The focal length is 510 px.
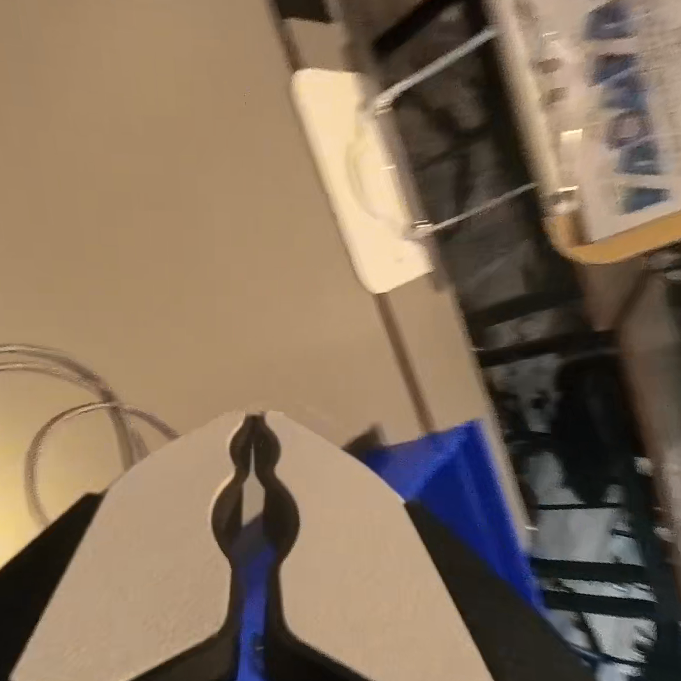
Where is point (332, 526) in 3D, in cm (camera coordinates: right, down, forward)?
(-0.2, 3.2, 8.3)

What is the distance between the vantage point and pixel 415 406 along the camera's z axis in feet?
1.943

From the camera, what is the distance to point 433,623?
0.067m

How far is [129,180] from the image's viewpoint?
36.7 cm

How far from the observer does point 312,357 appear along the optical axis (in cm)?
47.3

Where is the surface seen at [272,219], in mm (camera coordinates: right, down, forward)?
(-65, -99, 478)

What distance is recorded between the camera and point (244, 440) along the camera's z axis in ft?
0.366

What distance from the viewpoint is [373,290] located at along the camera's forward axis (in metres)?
0.573

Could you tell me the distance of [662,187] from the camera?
0.553 m

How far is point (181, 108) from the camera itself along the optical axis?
425mm

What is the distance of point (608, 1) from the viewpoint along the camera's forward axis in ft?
1.775

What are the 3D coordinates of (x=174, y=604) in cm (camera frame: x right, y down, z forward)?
(-2.3, 3.7, 6.3)
